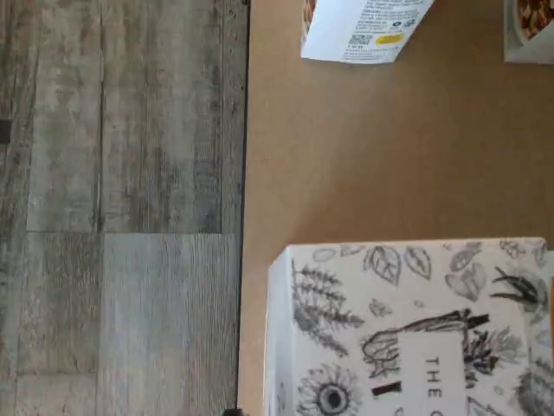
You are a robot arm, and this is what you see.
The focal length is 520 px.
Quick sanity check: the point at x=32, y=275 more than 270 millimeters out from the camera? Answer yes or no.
yes

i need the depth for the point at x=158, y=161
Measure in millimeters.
382 millimeters

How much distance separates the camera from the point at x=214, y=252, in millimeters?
376 millimeters

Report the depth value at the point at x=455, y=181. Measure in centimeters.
31.8 centimeters

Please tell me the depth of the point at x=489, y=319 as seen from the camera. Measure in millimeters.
122 millimeters

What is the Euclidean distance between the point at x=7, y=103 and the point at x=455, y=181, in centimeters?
31.6 centimeters

